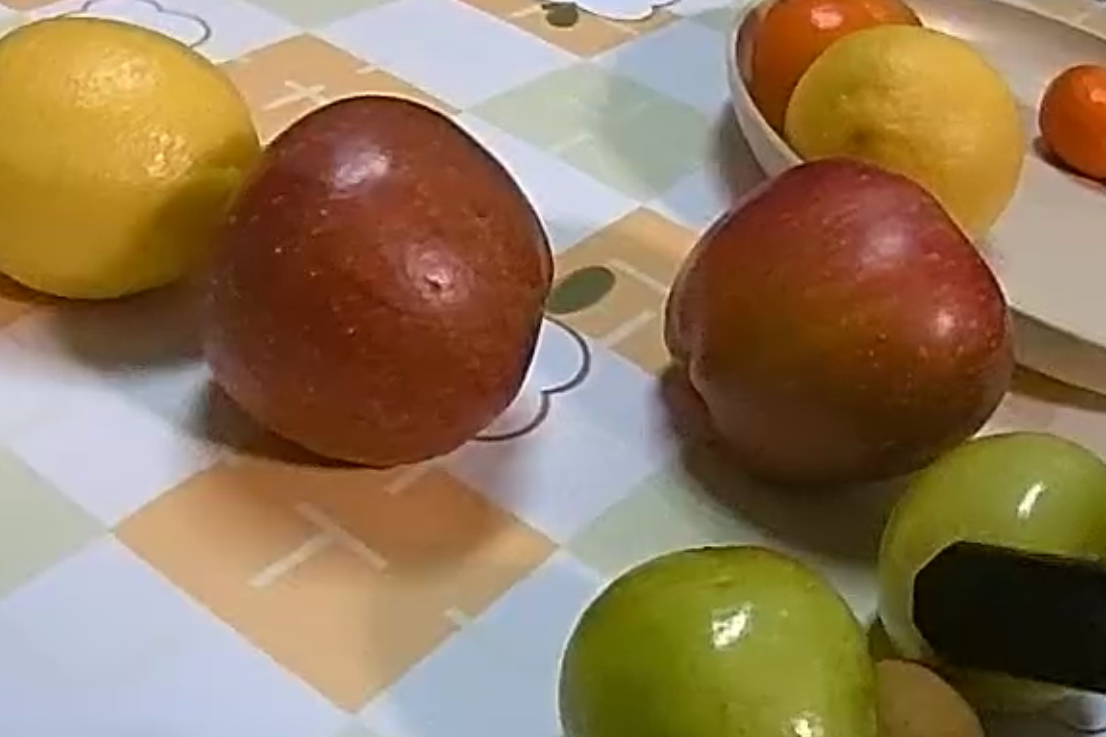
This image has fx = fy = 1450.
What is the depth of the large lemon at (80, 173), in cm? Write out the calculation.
True span ≈ 5.4 cm
Edges: (21, 283), (155, 34)
Span in pixels = √((155 − 21)² + (283 − 34)²) = 283 px
Distance from the camera = focal length × true span / span in pixels = 1450 × 5.4 / 283 = 27.7 cm
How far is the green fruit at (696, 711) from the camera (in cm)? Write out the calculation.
True span ≈ 4.4 cm
Edges: (560, 711), (876, 711)
Span in pixels = 876 − 560 = 316 px
Distance from the camera = focal length × true span / span in pixels = 1450 × 4.4 / 316 = 20.2 cm
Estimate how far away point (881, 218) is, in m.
0.25
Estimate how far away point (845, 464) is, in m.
0.26
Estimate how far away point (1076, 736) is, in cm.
24.5
